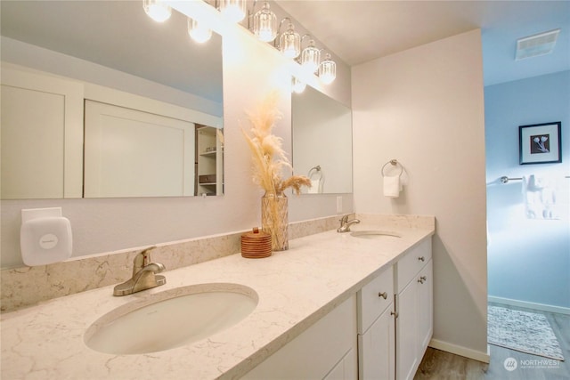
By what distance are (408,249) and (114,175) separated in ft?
4.03

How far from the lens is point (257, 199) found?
1.28 meters

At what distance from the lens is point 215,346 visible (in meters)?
0.46

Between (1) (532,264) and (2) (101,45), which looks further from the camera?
(1) (532,264)

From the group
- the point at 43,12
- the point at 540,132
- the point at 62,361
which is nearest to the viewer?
the point at 62,361

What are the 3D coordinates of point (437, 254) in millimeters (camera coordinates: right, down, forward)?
(1080, 460, 1799)

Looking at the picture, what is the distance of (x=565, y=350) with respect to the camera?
1.71 meters

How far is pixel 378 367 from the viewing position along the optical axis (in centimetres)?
94

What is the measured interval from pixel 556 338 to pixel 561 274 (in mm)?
695

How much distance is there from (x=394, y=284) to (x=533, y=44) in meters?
2.06

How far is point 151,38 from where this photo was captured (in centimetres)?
92

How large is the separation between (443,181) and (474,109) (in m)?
0.50

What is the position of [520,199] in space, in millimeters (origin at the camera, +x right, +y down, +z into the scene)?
(2265, 94, 2447)

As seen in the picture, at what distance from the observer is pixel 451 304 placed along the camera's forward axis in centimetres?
175

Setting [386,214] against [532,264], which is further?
[532,264]

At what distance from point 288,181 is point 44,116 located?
0.86 m

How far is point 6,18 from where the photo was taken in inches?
24.6

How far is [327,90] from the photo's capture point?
1.88 meters

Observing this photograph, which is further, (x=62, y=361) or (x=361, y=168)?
(x=361, y=168)

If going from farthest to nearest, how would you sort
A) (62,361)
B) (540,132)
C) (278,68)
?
(540,132) > (278,68) > (62,361)

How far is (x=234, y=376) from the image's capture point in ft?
1.33

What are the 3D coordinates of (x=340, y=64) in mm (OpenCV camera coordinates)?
(446, -1005, 2037)

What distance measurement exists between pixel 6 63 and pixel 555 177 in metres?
3.52
